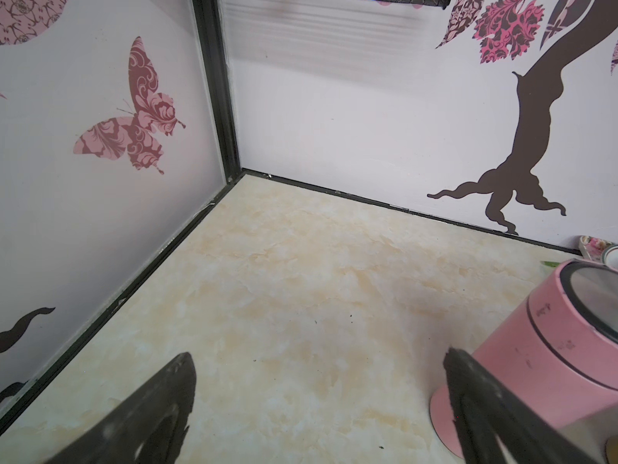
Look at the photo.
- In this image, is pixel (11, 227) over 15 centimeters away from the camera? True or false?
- true
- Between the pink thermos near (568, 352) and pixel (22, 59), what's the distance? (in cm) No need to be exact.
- Around 50 centimeters, point to point.
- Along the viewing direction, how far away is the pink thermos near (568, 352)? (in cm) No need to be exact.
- Depth: 14 centimeters.
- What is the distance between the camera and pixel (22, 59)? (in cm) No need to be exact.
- 26 centimeters, roughly.
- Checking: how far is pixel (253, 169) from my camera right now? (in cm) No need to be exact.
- Maybe 63 centimeters.
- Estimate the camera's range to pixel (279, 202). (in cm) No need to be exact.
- I'd estimate 54 centimeters.
